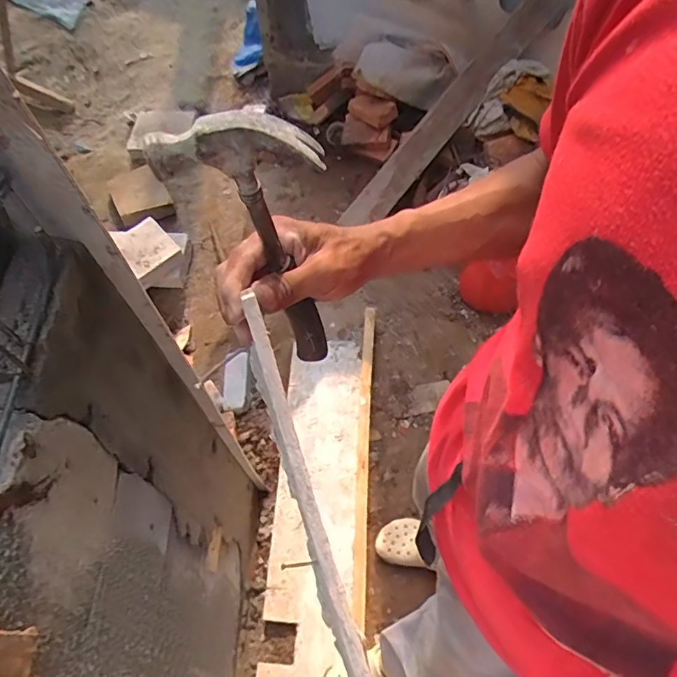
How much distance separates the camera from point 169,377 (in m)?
0.663

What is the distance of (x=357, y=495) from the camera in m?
1.288

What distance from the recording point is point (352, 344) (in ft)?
4.908

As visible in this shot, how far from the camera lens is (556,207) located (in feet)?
0.836

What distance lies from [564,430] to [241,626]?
1.168m

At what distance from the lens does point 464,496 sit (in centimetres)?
42.8

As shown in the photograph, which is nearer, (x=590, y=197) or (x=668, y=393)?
(x=668, y=393)

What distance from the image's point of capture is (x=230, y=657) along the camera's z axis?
42.96 inches

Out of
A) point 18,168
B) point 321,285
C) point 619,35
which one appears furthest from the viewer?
point 18,168

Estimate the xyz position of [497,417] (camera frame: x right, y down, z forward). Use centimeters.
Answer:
(10.8, 5.3, 34.2)

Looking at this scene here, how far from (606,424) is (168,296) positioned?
1.650 m

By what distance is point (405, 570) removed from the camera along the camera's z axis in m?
1.202

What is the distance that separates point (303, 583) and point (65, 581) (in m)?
0.861

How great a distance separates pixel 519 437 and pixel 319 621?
107.5 cm

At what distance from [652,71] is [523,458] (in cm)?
21.3

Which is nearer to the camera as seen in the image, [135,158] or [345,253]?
[345,253]

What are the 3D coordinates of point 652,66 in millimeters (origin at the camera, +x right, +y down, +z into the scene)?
(124, -107, 199)

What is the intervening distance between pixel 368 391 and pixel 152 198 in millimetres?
1278

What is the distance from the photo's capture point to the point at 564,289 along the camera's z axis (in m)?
0.247

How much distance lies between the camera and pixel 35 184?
514 mm

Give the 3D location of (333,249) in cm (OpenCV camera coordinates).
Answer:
(-0.4, -6.7, 38.0)

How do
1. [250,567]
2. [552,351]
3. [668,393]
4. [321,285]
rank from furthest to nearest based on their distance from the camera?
[250,567] > [321,285] > [552,351] > [668,393]

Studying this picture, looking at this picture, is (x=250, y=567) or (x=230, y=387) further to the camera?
(x=230, y=387)
